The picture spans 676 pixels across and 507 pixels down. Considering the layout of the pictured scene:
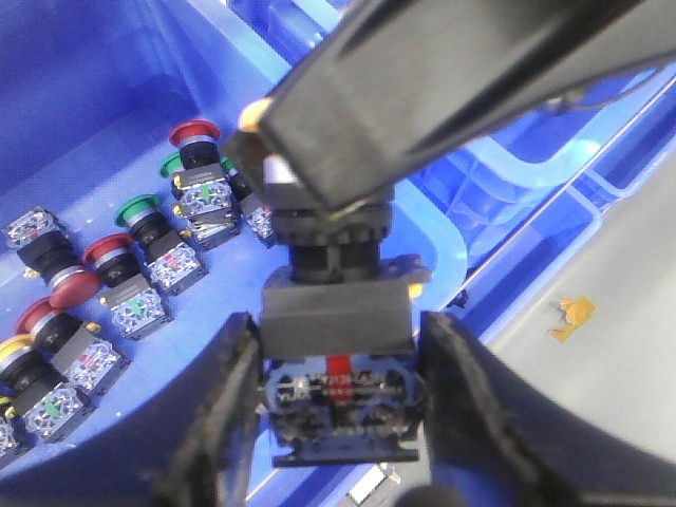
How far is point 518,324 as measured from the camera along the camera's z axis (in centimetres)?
112.7

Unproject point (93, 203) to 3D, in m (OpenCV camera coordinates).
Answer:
(-0.206, -0.022, 0.438)

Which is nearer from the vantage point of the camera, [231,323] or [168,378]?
[231,323]

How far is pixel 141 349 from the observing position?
397 mm

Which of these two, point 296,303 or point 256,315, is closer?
point 296,303

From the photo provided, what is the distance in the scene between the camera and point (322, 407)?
0.365 ft

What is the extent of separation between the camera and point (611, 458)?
6.3 centimetres

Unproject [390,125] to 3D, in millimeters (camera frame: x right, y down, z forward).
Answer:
(9, -18, 86)

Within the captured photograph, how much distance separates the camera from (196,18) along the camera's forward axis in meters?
0.326

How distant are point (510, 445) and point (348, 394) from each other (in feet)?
0.152

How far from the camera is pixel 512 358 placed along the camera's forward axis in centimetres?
110.9

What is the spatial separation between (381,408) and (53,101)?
39.4 centimetres

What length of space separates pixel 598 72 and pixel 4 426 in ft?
1.337

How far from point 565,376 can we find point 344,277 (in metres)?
1.115

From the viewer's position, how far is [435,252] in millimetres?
266

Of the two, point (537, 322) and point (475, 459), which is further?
point (537, 322)

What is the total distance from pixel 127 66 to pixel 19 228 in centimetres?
15.3

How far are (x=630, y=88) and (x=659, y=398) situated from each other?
984 millimetres

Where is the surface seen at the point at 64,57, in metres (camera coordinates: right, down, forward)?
(-0.199, -0.126, 0.380)

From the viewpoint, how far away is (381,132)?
8.6cm

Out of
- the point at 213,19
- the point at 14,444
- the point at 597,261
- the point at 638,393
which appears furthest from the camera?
the point at 597,261

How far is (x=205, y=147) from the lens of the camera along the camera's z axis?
39.5 centimetres

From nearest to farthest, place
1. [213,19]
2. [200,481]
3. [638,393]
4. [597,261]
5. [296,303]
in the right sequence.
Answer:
[200,481] → [296,303] → [213,19] → [638,393] → [597,261]
